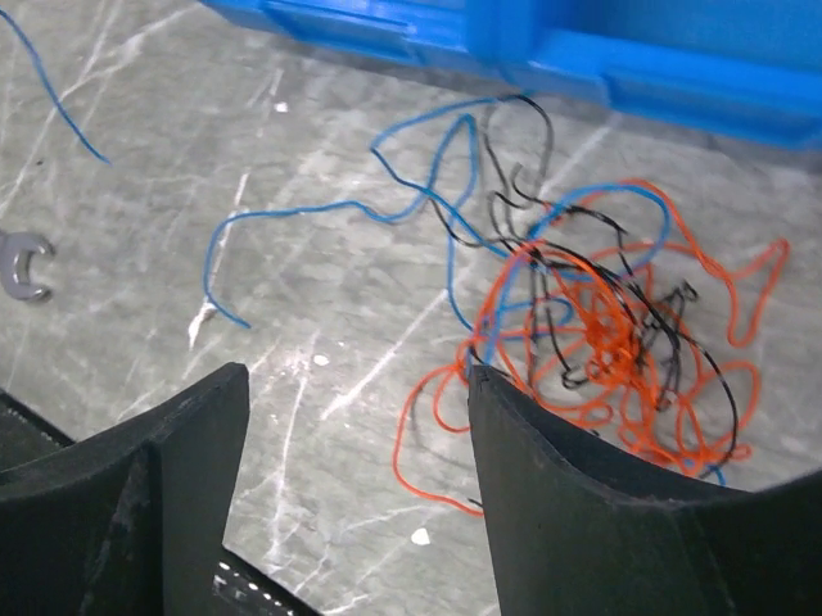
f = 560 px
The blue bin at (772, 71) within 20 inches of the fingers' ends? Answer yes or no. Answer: Yes
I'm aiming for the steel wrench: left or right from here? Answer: Left
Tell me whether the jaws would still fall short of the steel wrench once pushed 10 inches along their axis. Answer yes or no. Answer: No
